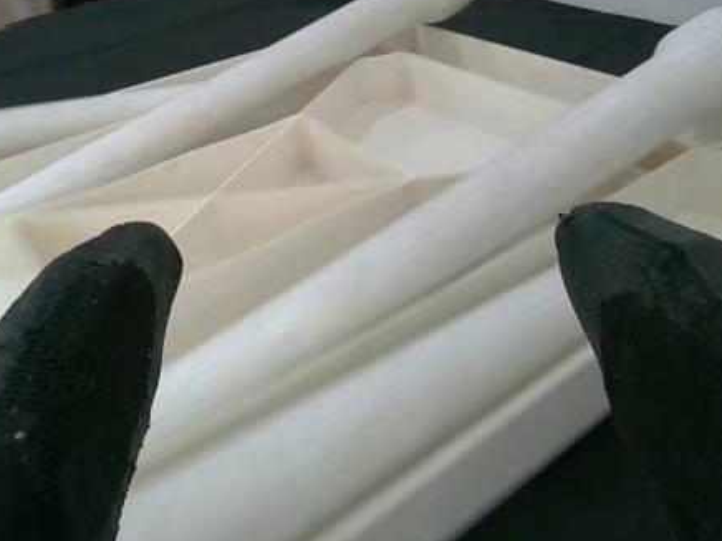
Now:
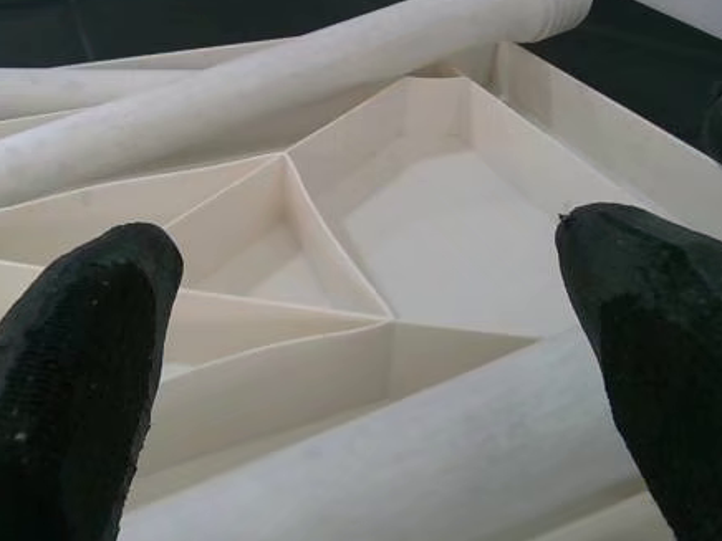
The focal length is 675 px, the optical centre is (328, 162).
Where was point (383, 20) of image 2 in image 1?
[337, 19]
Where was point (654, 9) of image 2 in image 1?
out of view
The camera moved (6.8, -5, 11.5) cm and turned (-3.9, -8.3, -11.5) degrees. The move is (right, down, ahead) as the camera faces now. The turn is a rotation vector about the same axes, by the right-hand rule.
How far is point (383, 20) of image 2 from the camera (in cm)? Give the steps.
In image 1: (337, 19)
Lens distortion: small
Without the rotation = (337, 19) rotated by (3.9, 8.3, 11.5) degrees = (470, -17)
Shift in x = 470 − 383 = 87 px
Pixels from centre = 470 − 328 = 142 px
Depth = (focal length × move right − pixels from centre × move ahead) ÷ shift = (675 × 6.8 − 142 × 11.5) ÷ 87 = (4590 − 1633) ÷ 87 = 2957 ÷ 87 = 34.0 cm
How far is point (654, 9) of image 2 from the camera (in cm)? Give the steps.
In image 1: out of view, so can't triangulate
Depth ≈ 57.9 cm
